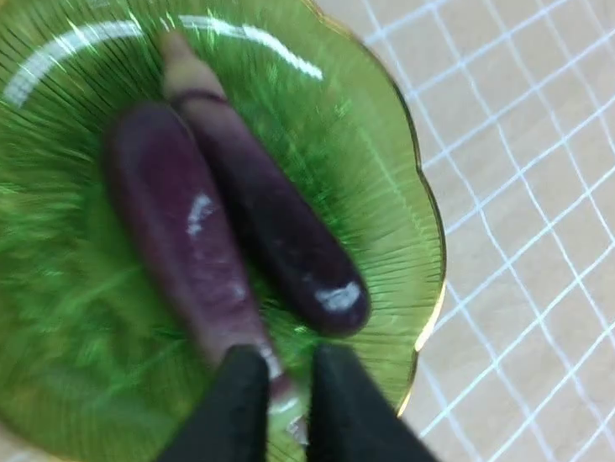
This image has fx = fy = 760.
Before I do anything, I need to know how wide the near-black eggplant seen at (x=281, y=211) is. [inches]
1.1
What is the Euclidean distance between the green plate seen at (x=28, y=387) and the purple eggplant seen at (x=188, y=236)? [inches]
3.4
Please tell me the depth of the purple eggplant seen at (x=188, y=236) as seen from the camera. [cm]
30.7
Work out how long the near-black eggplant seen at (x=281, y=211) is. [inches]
6.0
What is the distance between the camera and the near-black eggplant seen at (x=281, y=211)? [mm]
329
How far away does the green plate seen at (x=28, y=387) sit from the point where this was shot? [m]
0.297
